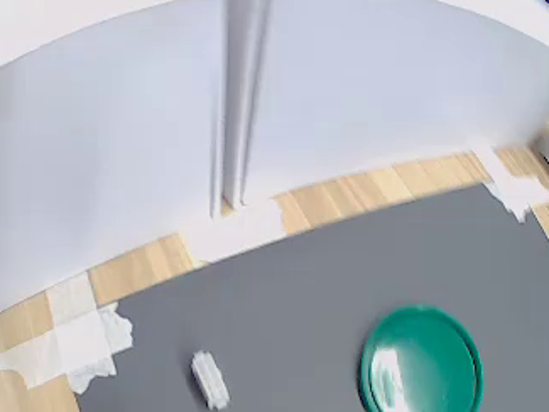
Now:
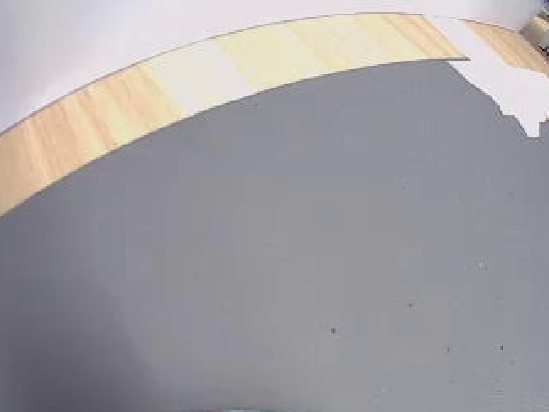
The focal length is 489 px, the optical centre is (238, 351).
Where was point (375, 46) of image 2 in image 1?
[454, 177]
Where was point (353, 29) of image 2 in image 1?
[445, 167]
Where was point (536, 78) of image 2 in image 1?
[530, 182]
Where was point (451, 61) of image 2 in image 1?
[485, 182]
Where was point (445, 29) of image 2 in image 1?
[483, 160]
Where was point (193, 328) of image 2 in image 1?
[404, 279]
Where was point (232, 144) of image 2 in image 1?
[408, 218]
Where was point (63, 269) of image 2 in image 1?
[356, 251]
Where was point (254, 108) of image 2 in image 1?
[414, 205]
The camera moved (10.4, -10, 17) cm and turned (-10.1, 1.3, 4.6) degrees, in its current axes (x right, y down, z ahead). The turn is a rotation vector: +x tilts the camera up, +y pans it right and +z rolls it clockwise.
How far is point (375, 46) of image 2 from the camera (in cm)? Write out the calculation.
In image 1: (454, 177)
Lens distortion: too large to triangulate
Depth by eye: about 12.3 cm
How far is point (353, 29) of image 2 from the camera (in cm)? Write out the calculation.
In image 1: (445, 167)
Lens distortion: too large to triangulate
Depth by eye: about 12.4 cm
